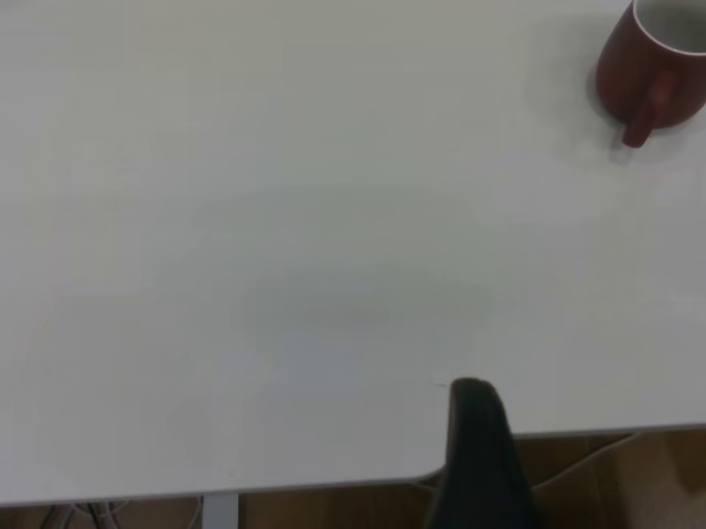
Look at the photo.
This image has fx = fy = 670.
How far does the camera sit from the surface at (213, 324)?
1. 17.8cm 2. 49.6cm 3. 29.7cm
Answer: 2
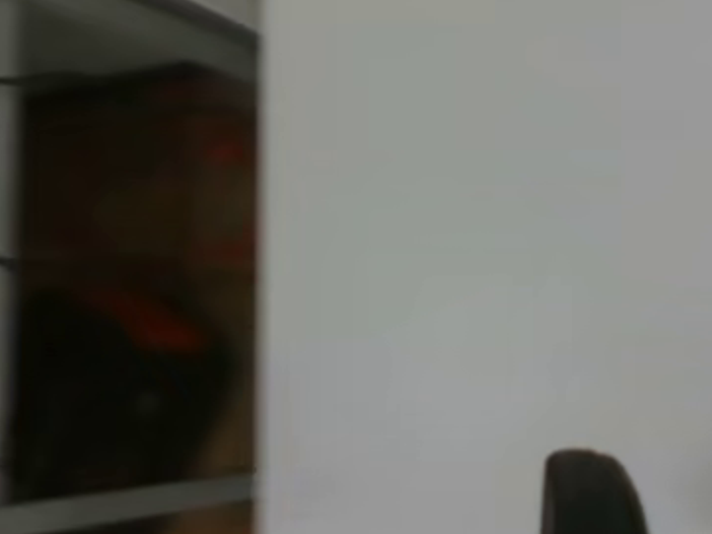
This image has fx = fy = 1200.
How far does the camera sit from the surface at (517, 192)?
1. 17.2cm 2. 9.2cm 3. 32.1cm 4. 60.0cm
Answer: 4
